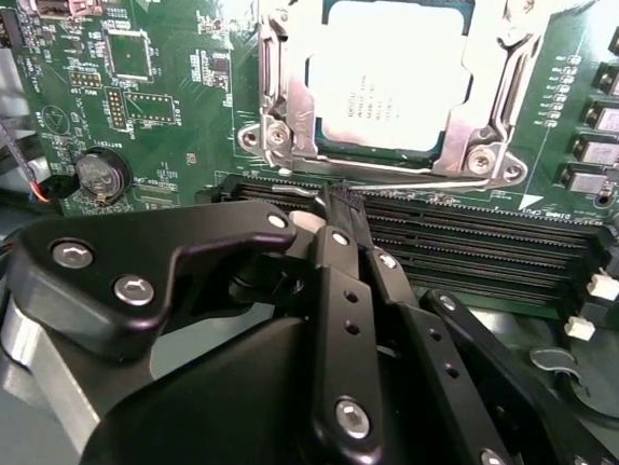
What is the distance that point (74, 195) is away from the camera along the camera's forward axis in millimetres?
195

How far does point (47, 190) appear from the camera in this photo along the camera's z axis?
177mm

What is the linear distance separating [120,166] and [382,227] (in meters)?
0.110

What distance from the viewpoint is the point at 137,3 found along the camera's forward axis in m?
0.142

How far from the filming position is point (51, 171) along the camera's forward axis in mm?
190

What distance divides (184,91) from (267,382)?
0.119 meters

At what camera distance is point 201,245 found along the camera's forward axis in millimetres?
94

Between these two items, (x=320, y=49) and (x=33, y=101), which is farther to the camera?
(x=33, y=101)

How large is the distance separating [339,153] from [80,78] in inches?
4.07

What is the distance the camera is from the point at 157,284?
0.257 ft

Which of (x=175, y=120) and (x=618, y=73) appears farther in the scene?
(x=175, y=120)

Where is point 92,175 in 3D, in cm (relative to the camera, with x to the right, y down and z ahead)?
(-9.2, -2.4, 17.8)

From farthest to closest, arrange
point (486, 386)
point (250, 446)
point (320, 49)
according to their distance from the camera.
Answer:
1. point (320, 49)
2. point (486, 386)
3. point (250, 446)

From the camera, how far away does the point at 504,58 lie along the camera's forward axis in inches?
4.88

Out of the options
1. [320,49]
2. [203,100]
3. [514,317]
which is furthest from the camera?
[514,317]

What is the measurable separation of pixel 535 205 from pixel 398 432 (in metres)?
0.110

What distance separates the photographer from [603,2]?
0.382ft

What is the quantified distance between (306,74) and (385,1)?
0.031m

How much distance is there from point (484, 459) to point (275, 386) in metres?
0.036

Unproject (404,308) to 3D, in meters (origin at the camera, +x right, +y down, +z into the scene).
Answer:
(0.023, 0.018, 0.104)

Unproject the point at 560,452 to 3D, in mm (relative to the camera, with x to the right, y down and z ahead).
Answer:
(48, 42, 81)

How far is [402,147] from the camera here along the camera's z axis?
0.142m

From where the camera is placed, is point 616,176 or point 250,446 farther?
point 616,176
